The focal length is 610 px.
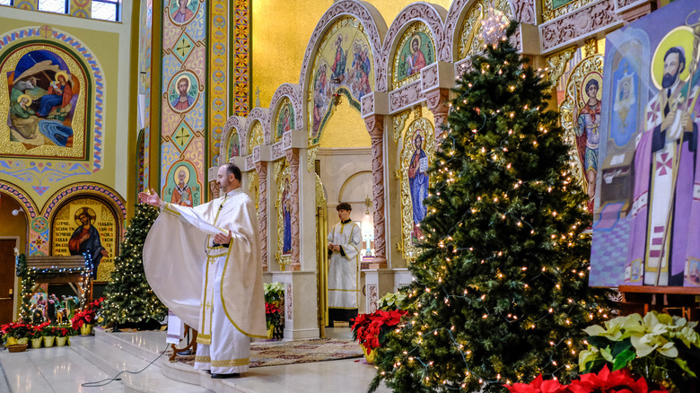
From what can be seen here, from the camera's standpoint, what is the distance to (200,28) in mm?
13234

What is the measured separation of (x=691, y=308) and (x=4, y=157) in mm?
17096

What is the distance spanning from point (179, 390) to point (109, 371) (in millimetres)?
3132

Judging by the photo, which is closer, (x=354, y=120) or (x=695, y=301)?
(x=695, y=301)

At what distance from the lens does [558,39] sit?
17.4 ft

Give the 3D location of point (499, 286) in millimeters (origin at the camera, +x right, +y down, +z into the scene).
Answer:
(869, 525, 3557)

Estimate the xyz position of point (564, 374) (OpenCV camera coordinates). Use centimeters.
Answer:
(118, 98, 338)

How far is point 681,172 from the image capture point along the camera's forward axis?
9.58ft

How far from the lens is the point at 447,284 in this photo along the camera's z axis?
3740 mm

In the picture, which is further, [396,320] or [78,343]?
[78,343]

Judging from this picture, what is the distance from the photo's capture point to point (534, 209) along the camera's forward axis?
354 cm

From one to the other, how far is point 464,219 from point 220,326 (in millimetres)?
2976

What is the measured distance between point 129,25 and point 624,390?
18.3 meters

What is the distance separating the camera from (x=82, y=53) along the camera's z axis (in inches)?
686

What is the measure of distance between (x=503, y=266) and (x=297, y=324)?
20.0 feet

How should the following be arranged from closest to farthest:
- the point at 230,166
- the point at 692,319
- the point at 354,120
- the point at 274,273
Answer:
the point at 692,319
the point at 230,166
the point at 274,273
the point at 354,120

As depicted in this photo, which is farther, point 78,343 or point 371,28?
point 78,343

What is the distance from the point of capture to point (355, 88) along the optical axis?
8453mm

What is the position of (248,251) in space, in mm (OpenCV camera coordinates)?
(-990, 536, 5941)

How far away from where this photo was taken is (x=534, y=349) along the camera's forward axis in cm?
345

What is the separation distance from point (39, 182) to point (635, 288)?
16.5m

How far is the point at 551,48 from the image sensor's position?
5.38 meters

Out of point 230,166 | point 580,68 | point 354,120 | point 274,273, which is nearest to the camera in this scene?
point 580,68
